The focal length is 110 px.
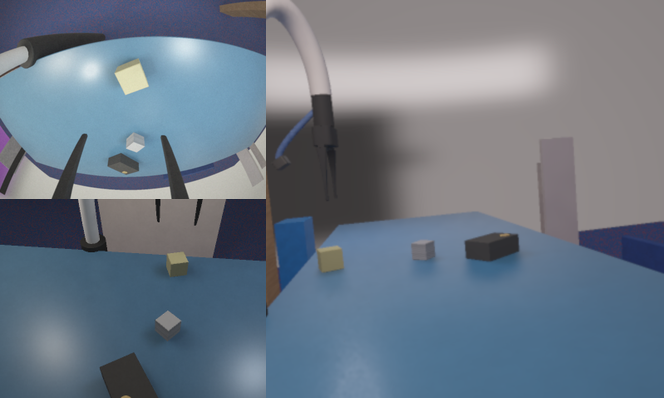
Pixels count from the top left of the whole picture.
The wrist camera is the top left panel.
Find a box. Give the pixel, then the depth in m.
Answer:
(123, 163), 0.399 m

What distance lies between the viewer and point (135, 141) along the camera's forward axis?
13.11 inches

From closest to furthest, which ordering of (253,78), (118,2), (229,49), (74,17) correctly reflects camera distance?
(229,49)
(253,78)
(118,2)
(74,17)

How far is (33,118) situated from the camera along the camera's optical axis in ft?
1.13

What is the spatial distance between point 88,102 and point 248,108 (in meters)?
0.64

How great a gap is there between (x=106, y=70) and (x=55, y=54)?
14.6 cm

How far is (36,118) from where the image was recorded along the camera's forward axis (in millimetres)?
344

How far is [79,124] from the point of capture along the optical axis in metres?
0.35

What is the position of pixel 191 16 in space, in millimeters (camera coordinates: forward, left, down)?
(820, -579, -826)

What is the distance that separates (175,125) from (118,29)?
38.26 inches

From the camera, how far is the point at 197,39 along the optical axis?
0.21 m

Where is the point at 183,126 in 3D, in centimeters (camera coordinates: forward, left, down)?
(35.4, -17.1, 9.2)

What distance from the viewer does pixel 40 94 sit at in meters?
0.29

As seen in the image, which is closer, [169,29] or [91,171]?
[91,171]

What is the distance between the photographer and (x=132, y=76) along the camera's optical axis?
0.21m

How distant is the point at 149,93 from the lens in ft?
0.95

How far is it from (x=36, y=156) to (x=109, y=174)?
583 mm

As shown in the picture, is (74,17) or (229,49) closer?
(229,49)

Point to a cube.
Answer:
[135,142]

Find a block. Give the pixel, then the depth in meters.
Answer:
(131,76), 0.212 meters
